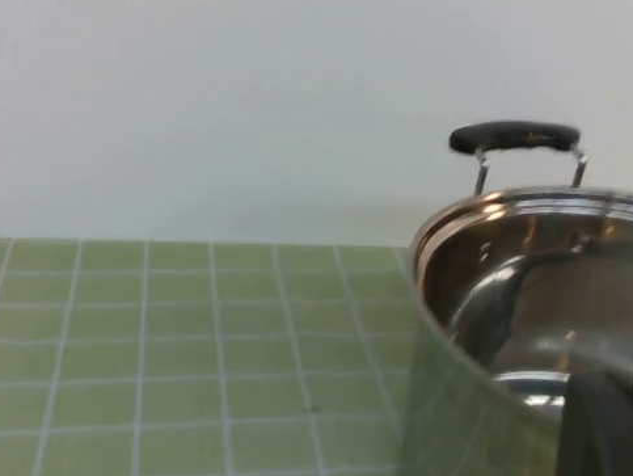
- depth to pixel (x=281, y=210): 61.5 centimeters
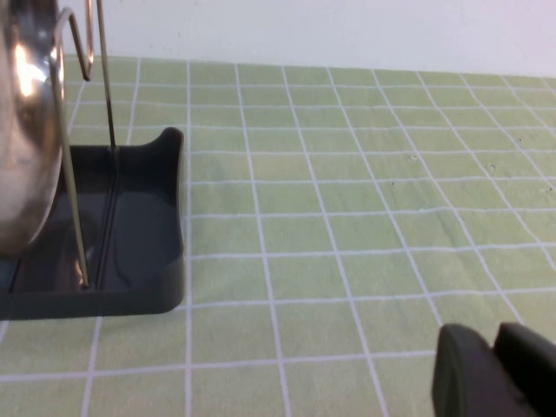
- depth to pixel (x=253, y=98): 48.3 centimeters
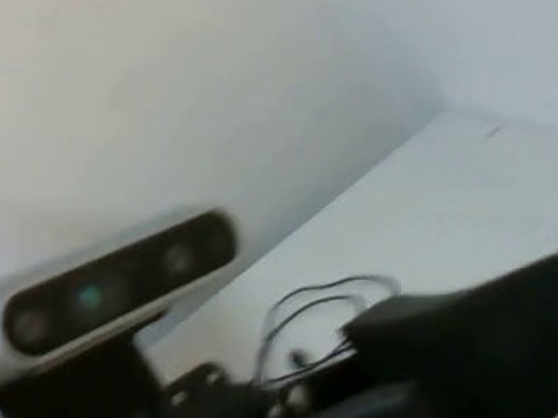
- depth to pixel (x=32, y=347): 25.0 centimeters
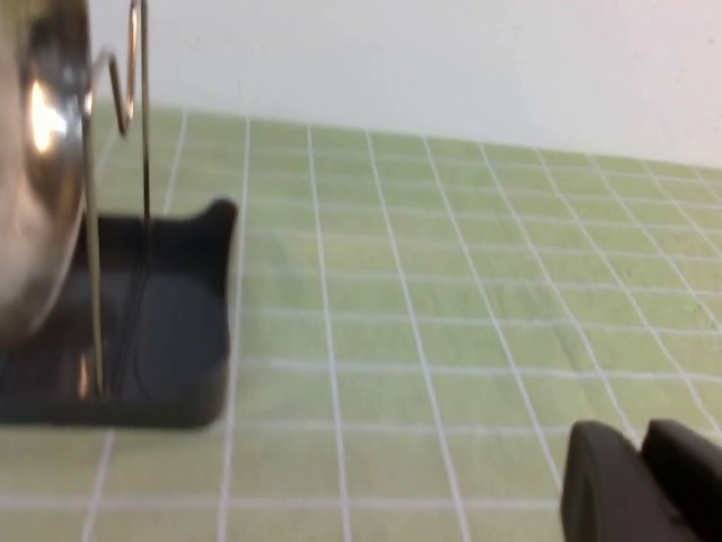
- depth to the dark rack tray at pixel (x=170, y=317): 34.2 centimeters
